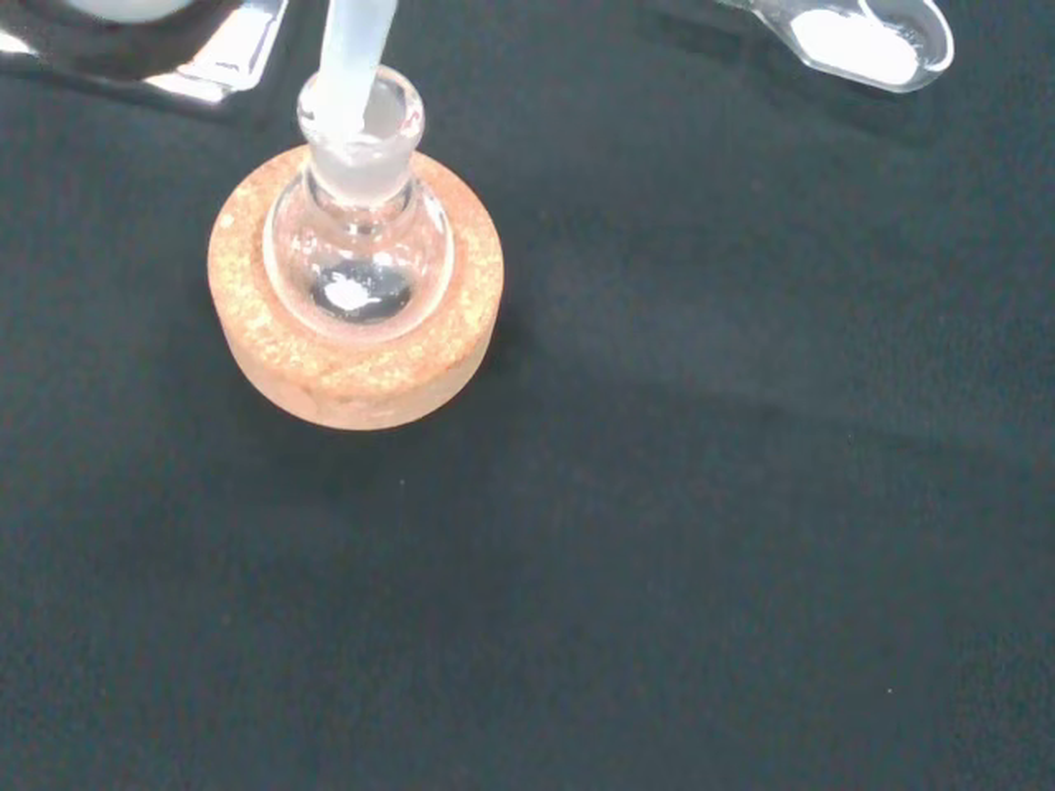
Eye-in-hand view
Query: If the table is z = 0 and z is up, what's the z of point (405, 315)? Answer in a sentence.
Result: Point (405, 315) is 29 mm above the table.
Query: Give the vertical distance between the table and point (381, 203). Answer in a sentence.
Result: Relative to the table, the height of point (381, 203) is 66 mm.
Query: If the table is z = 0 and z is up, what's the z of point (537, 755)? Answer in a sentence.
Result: Measured up from the table, point (537, 755) is at 0 mm.
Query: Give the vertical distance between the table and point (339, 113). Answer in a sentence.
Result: Relative to the table, the height of point (339, 113) is 92 mm.
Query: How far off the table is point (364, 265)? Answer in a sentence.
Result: Relative to the table, the height of point (364, 265) is 41 mm.
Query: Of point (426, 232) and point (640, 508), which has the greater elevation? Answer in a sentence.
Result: Of point (426, 232) and point (640, 508), point (426, 232) is higher.
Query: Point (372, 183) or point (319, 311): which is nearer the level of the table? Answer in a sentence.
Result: The one that's lower is point (319, 311).
